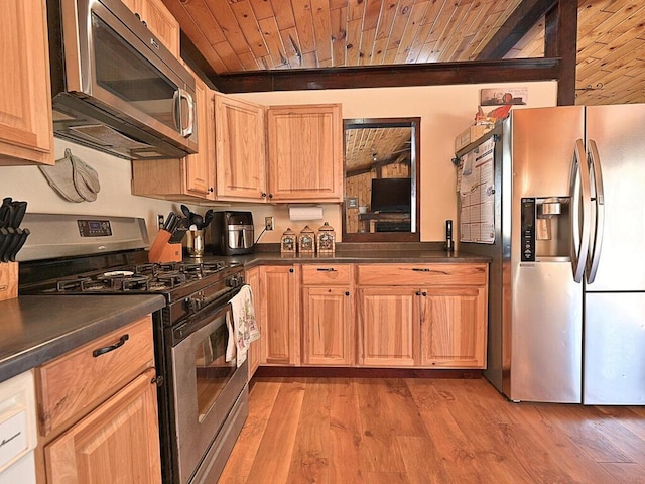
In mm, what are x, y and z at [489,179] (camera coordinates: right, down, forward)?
(1110, -413, 2188)

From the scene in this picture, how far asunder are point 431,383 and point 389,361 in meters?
0.34

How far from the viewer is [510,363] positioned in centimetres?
202

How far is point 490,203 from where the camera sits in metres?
2.17

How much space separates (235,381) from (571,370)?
77.2 inches

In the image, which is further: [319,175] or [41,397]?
[319,175]

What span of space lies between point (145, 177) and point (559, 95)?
3246 mm

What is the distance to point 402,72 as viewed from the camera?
280 cm

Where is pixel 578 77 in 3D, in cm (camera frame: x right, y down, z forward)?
(306, -197, 392)

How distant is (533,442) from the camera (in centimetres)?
167

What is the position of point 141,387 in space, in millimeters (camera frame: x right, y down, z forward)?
(-530, 426, 962)

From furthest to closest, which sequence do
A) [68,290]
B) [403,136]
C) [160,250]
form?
[403,136]
[160,250]
[68,290]

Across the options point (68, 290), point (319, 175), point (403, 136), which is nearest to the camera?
point (68, 290)

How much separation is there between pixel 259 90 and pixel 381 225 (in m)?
1.61

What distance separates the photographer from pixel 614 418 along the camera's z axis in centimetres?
187

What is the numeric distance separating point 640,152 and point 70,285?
2.92 metres

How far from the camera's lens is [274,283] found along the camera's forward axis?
236 cm

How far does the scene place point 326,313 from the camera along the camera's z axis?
2.34 metres

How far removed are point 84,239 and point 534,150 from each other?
7.92 feet

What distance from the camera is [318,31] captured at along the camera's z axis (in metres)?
2.56

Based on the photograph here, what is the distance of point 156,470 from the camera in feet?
3.38

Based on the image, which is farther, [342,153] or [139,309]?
[342,153]

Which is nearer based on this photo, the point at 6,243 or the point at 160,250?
the point at 6,243
